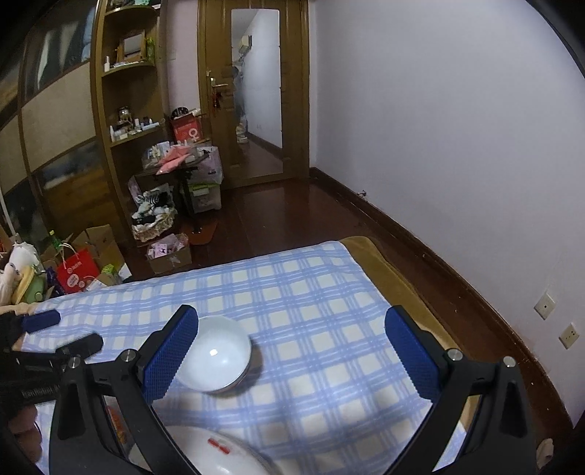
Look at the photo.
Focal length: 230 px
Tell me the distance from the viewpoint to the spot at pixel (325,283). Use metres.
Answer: 0.397 metres
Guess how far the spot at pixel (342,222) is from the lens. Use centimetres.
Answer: 145.9 centimetres
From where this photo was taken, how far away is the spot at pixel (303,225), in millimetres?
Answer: 1432 millimetres
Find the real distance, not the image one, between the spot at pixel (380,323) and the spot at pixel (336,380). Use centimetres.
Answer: 12.6 centimetres
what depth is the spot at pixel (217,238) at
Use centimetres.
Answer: 129.7 centimetres
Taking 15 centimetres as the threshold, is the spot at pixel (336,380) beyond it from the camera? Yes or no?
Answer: yes
